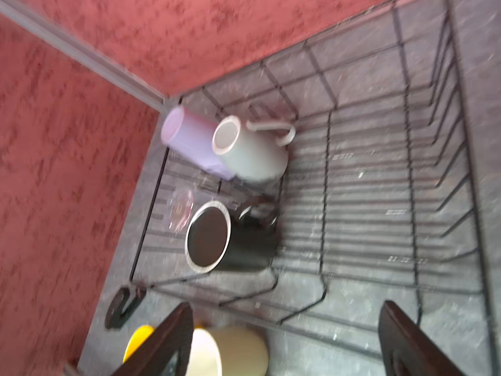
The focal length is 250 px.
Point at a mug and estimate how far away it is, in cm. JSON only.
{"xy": [251, 152], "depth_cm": 34.1}
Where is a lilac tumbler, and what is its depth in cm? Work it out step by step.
Location: (187, 129)
Endpoints: (191, 161), (215, 122)
Apparent size = √((215 - 191)² + (161 - 122)²) = 46 px
Real size ≈ 7.3 cm
Depth = focal length · real size / apparent size = 250 · 7.3 / 46 = 39.7 cm
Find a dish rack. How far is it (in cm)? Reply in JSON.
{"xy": [375, 192], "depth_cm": 33.5}
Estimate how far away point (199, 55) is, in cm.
63.5
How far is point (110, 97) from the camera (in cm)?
73.6
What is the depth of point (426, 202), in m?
0.298
